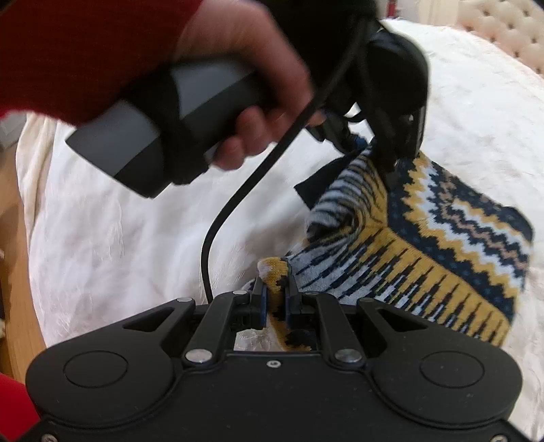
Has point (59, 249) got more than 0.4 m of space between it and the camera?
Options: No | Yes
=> No
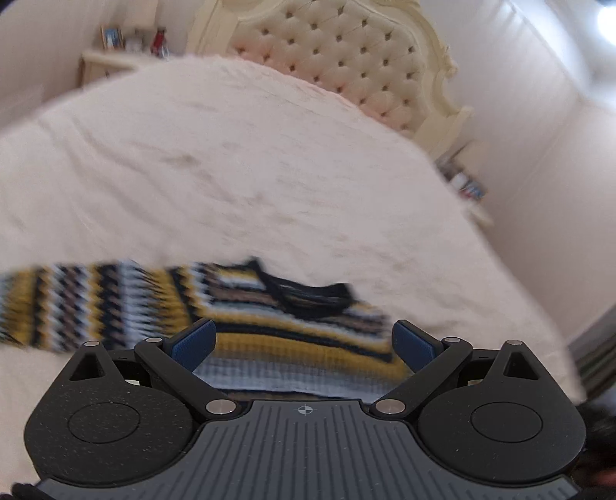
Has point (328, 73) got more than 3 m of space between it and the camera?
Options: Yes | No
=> No
